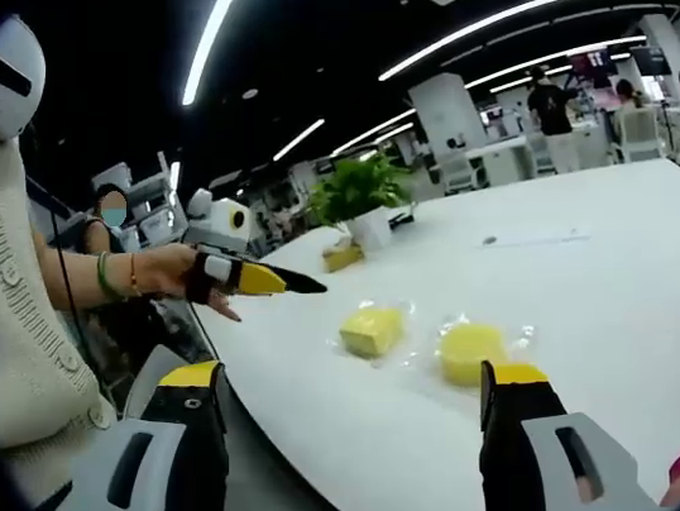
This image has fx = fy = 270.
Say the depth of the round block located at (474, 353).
The round block located at (474, 353) sits about 24.8 centimeters away.
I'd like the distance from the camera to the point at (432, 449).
About 19.8 centimeters from the camera.
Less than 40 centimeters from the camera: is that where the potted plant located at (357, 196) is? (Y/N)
N.
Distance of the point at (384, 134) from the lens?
504.6 centimeters from the camera.
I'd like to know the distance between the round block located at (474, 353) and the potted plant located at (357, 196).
My estimate is 67.4 centimeters.
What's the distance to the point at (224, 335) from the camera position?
The camera is 74.1 centimeters from the point at (224, 335).
